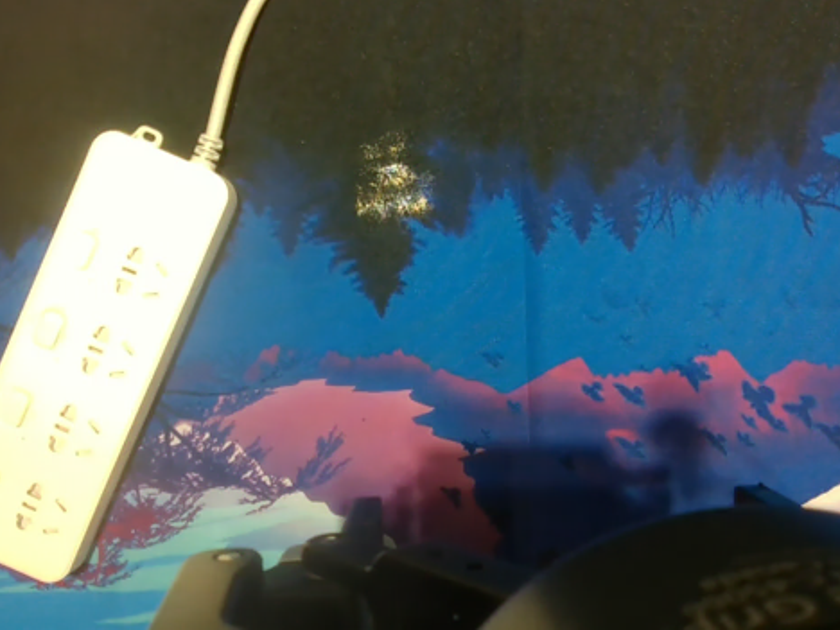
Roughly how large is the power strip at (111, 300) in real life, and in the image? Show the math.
Real size: about 21.6 cm
Endpoints: (1, 562), (172, 157)
Size in pixels = sqrt((172 - 1)^2 + (562 - 157)^2) = 440 px
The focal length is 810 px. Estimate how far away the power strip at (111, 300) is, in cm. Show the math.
Distance = focal length * real size / size in pixels = 810 * 21.6 / 440 = 39.8 cm
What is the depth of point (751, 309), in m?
0.426
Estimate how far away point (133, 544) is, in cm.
43.1
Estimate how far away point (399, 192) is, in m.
0.426
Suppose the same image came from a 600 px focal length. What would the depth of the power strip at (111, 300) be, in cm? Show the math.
Distance = focal length * real size / size in pixels = 600 * 21.6 / 440 = 29.5 cm
